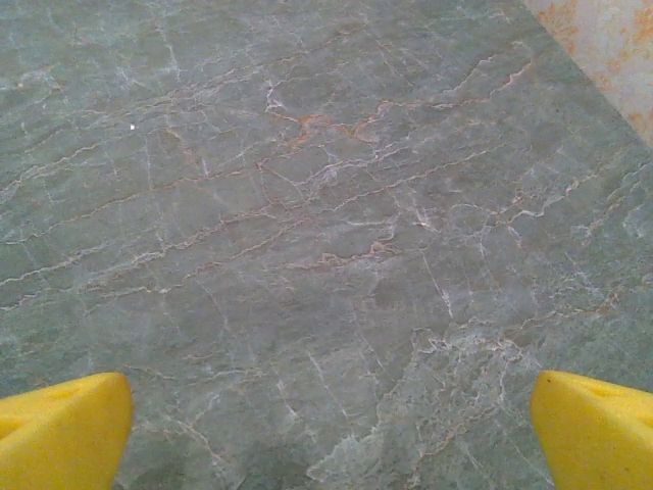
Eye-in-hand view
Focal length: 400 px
Give me the depth of the surface at (487, 284).
(1) 0.297 m
(2) 0.177 m

2

Where along the depth axis is the surface at (186, 422), counting from the camera?
(1) 0.238 m
(2) 0.132 m

2

what is distance of the surface at (528, 114) to the camera
(1) 0.244 m
(2) 0.118 m
(3) 0.508 m

1

Let me know the depth of the surface at (630, 157).
(1) 0.518 m
(2) 0.109 m
(3) 1.129 m
(4) 0.237 m

4

Tell me how far into the scene the surface at (539, 469) sits, measured from the camera.
(1) 0.035 m
(2) 0.070 m
(3) 0.141 m
(4) 0.283 m

3

Measure how far the surface at (487, 284) and the surface at (539, 469) are from each other.
(1) 0.046 m
(2) 0.072 m
(3) 0.019 m
(4) 0.030 m

2

